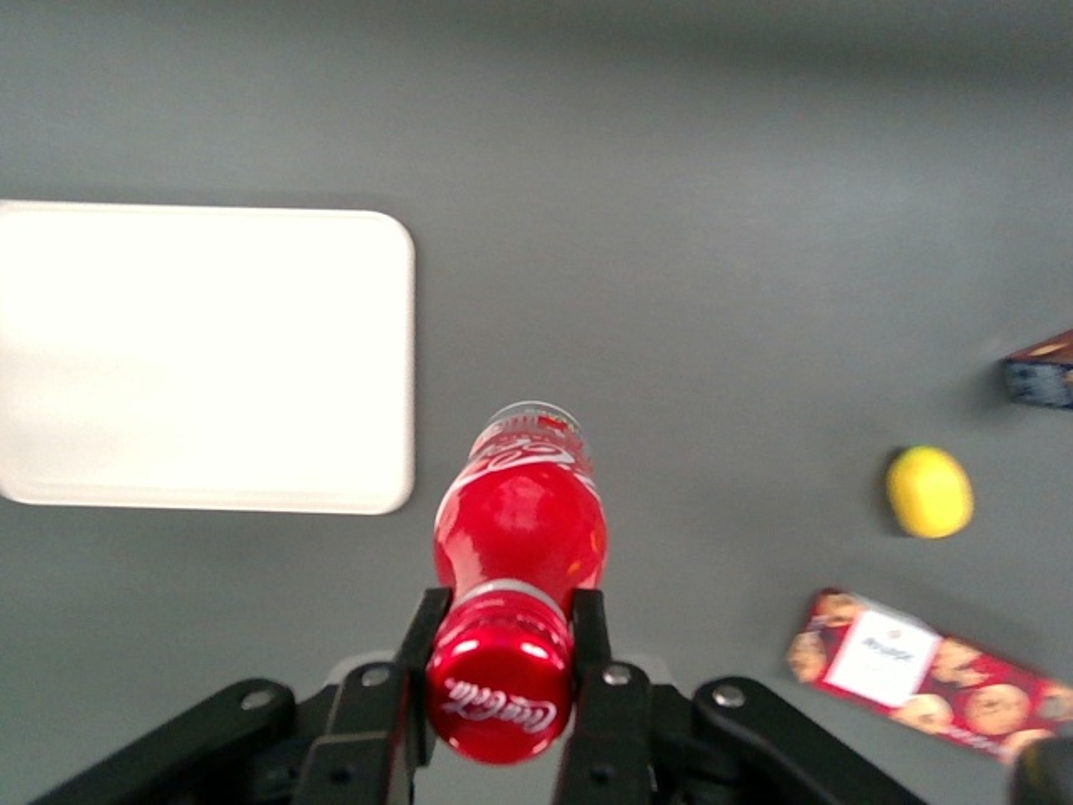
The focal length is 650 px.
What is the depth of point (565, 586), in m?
0.16
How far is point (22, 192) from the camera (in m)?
0.55
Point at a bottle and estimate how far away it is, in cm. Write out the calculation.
Position in the image: (520, 540)
Endpoints: (440, 578), (591, 587)
Apparent size = √((591 - 440)² + (587 - 578)²) = 151 px
Physical size ≈ 3.8 cm
Depth = focal length · physical size / apparent size = 650 · 3.8 / 151 = 16.4 cm
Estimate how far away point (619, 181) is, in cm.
55.9
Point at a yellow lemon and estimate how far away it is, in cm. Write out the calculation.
Position in the image: (929, 490)
Endpoints: (914, 446), (944, 535)
Apparent size = √((944 - 914)² + (535 - 446)²) = 94 px
Physical size ≈ 7.9 cm
Depth = focal length · physical size / apparent size = 650 · 7.9 / 94 = 54.6 cm
